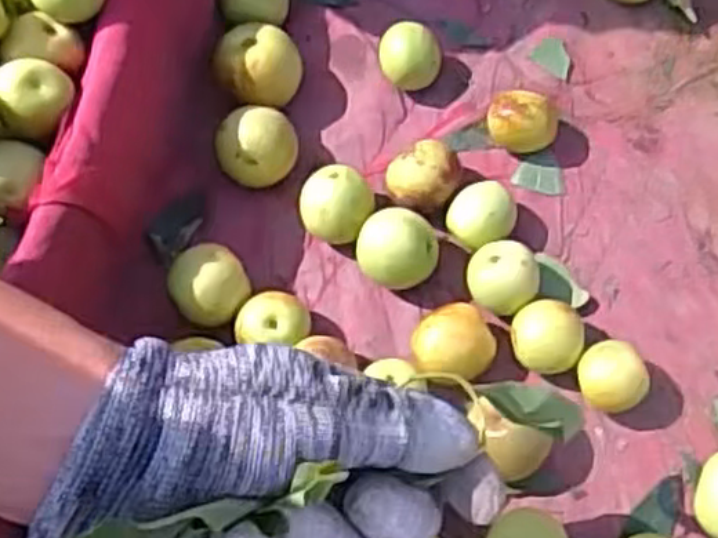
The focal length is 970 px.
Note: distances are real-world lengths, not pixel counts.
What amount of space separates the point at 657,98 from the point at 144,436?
0.324 meters

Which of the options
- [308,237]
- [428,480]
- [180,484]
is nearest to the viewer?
[180,484]

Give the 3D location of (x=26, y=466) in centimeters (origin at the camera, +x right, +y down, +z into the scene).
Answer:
(-8.8, 5.3, 27.2)

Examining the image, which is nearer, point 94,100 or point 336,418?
point 336,418

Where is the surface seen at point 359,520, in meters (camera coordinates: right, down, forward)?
(0.001, 0.075, 0.291)

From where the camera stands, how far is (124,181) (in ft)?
1.436

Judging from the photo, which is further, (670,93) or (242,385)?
(670,93)

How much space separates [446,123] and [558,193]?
2.69 inches

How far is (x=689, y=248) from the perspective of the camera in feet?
1.459

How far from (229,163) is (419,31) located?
115 millimetres

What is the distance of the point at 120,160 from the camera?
433mm

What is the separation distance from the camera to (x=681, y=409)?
423 mm

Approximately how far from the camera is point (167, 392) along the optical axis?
272 mm

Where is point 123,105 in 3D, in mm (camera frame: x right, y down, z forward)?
(-101, -72, 435)

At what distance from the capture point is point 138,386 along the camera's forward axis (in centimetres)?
26.9

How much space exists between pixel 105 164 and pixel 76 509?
0.623ft

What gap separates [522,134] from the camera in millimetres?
454

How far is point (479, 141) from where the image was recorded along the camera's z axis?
1.582 feet

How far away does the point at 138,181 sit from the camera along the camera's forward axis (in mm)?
451

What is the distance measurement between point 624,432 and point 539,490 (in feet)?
0.152

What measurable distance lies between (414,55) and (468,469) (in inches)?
9.55

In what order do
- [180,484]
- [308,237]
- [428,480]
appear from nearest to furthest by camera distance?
[180,484] < [428,480] < [308,237]
